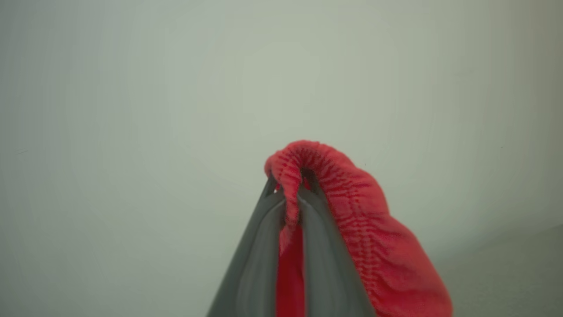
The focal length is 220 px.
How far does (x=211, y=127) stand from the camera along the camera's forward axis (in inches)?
24.47

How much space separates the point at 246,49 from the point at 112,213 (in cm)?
63.7

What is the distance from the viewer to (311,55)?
0.58m

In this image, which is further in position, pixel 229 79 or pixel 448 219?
pixel 448 219

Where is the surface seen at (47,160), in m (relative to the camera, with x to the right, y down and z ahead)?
(-0.696, 0.011, 0.610)

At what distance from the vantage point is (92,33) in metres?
0.55

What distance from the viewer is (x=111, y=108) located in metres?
0.59

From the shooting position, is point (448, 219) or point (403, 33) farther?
point (448, 219)

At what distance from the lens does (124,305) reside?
0.72 metres

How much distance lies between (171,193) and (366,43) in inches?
27.68

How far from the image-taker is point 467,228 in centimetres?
72.2

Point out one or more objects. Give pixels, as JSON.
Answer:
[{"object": "red garment", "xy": [352, 211]}]

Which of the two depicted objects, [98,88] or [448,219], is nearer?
[98,88]

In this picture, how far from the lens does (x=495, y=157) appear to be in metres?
0.69

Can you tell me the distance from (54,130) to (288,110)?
67.9cm

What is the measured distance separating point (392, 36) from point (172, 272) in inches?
38.48

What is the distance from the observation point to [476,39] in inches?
23.28

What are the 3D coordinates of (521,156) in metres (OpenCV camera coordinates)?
(0.814, 0.000, 0.696)
